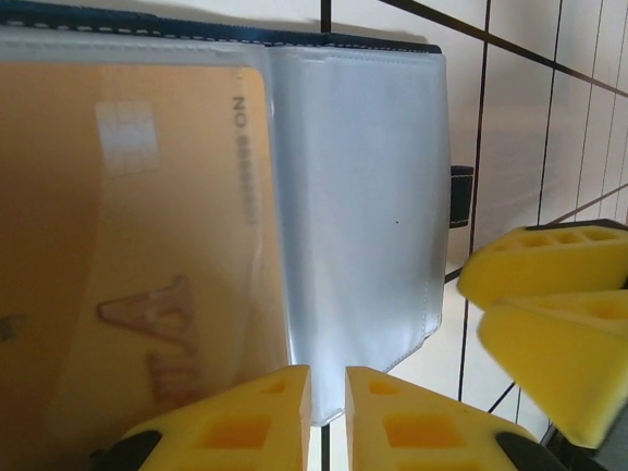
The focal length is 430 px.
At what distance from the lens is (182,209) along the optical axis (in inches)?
3.07

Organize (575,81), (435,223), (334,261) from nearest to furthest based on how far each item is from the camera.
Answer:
1. (334,261)
2. (435,223)
3. (575,81)

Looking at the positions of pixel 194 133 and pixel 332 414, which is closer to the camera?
pixel 194 133

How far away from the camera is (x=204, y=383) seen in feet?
0.280

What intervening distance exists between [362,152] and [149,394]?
0.076 m

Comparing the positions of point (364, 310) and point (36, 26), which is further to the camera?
point (364, 310)

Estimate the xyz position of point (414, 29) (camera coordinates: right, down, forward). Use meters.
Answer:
(0.033, -0.068, 0.139)

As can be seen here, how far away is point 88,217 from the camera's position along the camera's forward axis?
6.6 centimetres

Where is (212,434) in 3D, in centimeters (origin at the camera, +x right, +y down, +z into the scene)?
(-1.6, 3.2, 7.0)

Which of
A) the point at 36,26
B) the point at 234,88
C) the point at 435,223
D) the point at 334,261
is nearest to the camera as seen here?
the point at 36,26

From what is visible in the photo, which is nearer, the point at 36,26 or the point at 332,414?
the point at 36,26

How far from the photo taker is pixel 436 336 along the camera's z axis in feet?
0.602

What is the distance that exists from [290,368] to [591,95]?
0.353m

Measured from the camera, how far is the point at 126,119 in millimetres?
68

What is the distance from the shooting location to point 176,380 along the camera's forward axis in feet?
0.266

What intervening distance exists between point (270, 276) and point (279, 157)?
1.06 inches

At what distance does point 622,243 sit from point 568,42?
0.591 ft

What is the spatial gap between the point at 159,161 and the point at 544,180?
0.860 ft

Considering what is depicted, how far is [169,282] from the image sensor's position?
78mm

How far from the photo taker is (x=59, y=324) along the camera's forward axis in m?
0.066

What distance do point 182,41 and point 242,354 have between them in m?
0.063

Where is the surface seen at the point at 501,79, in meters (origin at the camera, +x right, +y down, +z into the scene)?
(0.087, -0.072, 0.196)

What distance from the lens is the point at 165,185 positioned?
0.245 feet
